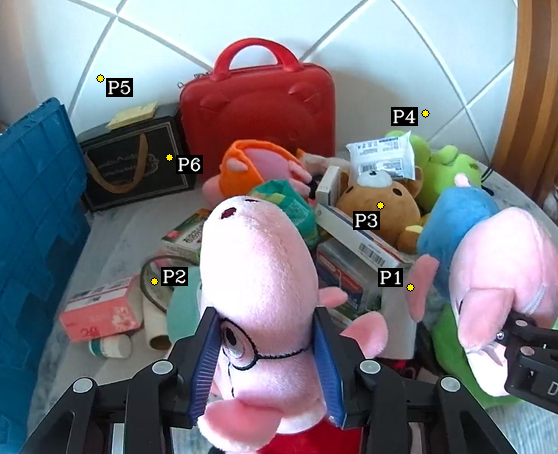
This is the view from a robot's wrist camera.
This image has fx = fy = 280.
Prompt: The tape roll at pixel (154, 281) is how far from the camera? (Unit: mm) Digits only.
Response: 340

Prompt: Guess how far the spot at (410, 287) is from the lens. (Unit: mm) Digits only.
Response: 198

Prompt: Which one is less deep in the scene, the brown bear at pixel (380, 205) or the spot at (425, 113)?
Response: brown bear at pixel (380, 205)

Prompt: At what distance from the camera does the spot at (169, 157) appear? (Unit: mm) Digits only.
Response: 530

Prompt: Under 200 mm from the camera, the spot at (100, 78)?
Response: Nope

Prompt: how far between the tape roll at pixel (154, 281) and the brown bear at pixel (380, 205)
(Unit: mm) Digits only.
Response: 311

